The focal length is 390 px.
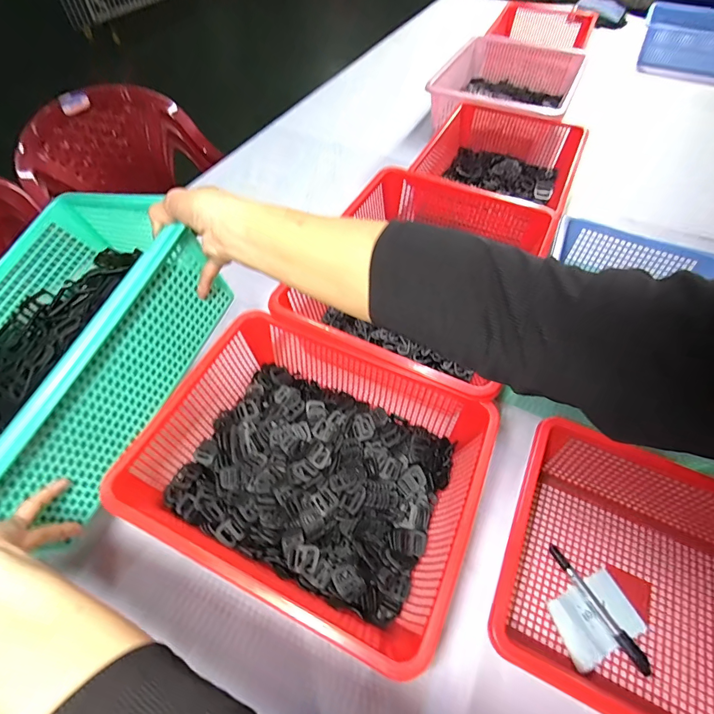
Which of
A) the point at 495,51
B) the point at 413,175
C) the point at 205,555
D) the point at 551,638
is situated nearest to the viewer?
the point at 205,555

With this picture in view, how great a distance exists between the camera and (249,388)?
1.829 feet

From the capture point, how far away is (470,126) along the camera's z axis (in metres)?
0.942

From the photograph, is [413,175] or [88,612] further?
[413,175]

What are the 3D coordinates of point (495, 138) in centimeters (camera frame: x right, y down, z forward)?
(34.1, -53.8, 95.7)

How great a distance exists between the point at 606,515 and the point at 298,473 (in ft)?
1.249

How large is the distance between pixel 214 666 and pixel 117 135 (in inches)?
50.35

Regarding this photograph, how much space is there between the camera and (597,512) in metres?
0.477

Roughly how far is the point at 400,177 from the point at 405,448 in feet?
1.621

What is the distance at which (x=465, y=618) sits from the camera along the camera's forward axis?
412 mm

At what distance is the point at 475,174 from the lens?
2.828 feet

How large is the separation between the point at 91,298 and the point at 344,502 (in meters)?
0.407

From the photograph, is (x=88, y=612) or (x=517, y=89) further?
(x=517, y=89)

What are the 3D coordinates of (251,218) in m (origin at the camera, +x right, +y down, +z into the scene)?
(-0.084, -0.110, 0.308)

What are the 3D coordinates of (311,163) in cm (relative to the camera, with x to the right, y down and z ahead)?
(-12.1, -51.3, 102.6)

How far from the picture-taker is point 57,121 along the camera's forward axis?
3.207 ft

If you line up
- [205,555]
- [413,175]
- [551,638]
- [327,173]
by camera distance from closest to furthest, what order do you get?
1. [205,555]
2. [551,638]
3. [413,175]
4. [327,173]

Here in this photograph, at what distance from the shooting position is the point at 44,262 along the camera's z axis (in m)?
0.539

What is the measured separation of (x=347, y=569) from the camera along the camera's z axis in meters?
0.421

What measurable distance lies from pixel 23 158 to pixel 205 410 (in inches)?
35.31

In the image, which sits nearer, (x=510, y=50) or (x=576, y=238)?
(x=576, y=238)

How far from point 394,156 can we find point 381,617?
39.50 inches

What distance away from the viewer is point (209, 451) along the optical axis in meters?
0.495
